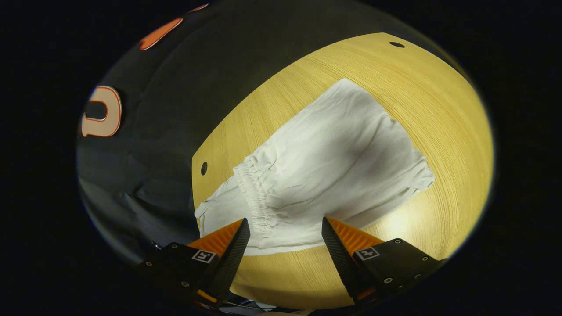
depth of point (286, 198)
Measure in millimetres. 206 mm.
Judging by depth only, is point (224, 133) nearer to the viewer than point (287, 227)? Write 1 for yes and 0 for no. 0
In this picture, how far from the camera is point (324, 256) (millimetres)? 170 mm.
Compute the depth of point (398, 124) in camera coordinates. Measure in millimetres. 122 mm.
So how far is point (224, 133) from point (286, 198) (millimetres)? 341 mm.
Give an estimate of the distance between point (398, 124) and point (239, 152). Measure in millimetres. 341 mm.
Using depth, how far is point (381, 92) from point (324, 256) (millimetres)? 348 mm.
